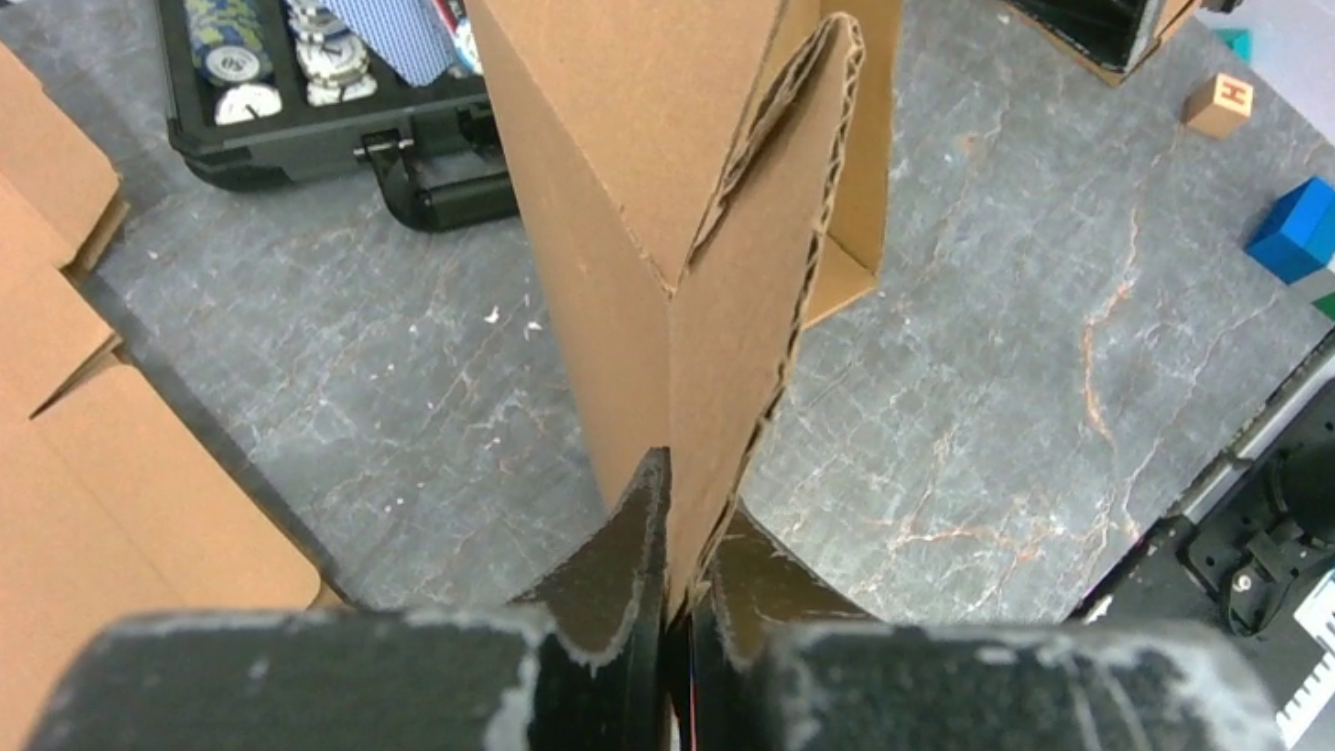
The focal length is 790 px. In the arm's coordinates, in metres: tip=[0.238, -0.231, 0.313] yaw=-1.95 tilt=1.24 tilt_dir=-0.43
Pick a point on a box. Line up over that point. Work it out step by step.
Box: at (77, 519)
Where the gripper would land: (620, 586)
Gap right in the picture ~ -0.271 m
Gap up in the picture ~ 0.030 m
Picture right, in the arm's axes = (cos(yaw), sin(yaw)) = (cos(-1.95), sin(-1.95)) = (-0.370, -0.929)
Picture up, in the arm's axes = (-sin(yaw), cos(yaw)) = (0.929, -0.370)
Move = gap right * picture right + gap up * picture up = -0.271 * (-0.370, -0.929) + 0.030 * (0.929, -0.370) = (0.128, 0.241) m
Target = tip + move = (0.238, -0.231) + (0.128, 0.241) = (0.366, 0.010) m
Distance to move = sqrt(0.128**2 + 0.241**2) = 0.273 m
Lined up already (within 0.02 m)? 0.273 >= 0.02, so no
